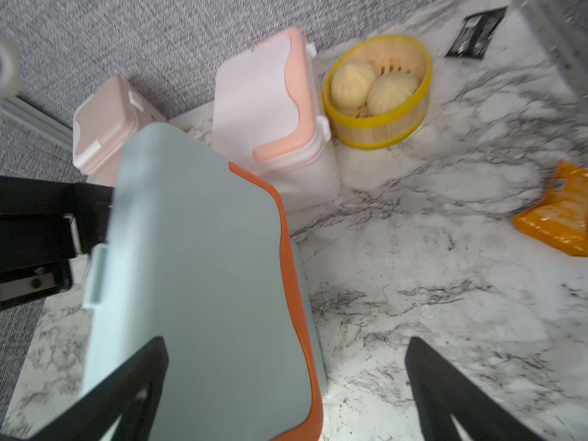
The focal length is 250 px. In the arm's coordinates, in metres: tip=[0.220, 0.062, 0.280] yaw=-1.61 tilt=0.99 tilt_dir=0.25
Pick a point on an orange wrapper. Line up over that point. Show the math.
Orange wrapper: at (569, 214)
Spot straight below the gripper: (369, 352)
Error right in the image ≈ 0.233 m
Error up in the image ≈ 0.130 m
Image right, in the arm's axes = (cos(yaw), sin(yaw)) = (cos(-1.61), sin(-1.61)) = (-0.039, -0.999)
Image up, in the arm's axes = (-sin(yaw), cos(yaw)) = (0.999, -0.039)
Move = error right * image right + error up * image up = 0.233 * (-0.039, -0.999) + 0.130 * (0.999, -0.039) = (0.121, -0.238) m
Goal = tip + move = (0.220, 0.062) + (0.121, -0.238) = (0.341, -0.176) m
Length of the move = sqrt(0.121^2 + (-0.238)^2) = 0.267 m
Lined up before moving (within 0.02 m)? 0.267 >= 0.02, so no
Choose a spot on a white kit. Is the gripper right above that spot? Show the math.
White kit: at (268, 114)
Spot straight below the gripper: (369, 352)
Error right in the image ≈ -0.076 m
Error up in the image ≈ 0.259 m
Image right, in the arm's axes = (cos(yaw), sin(yaw)) = (cos(-1.61), sin(-1.61)) = (-0.039, -0.999)
Image up, in the arm's axes = (-sin(yaw), cos(yaw)) = (0.999, -0.039)
Move = error right * image right + error up * image up = -0.076 * (-0.039, -0.999) + 0.259 * (0.999, -0.039) = (0.262, 0.066) m
Goal = tip + move = (0.220, 0.062) + (0.262, 0.066) = (0.482, 0.128) m
Length of the move = sqrt(0.262^2 + 0.066^2) = 0.270 m
Lined up (within 0.02 m)? 0.270 >= 0.02, so no
